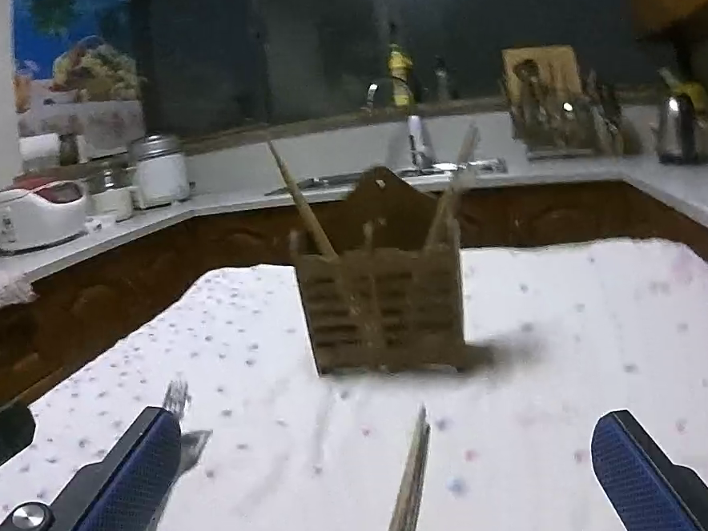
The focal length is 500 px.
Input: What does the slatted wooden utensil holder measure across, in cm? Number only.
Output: 14.6
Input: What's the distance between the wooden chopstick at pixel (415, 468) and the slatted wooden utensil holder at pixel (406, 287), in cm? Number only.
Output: 16.7
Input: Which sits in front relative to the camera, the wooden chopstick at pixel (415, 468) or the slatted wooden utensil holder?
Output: wooden chopstick
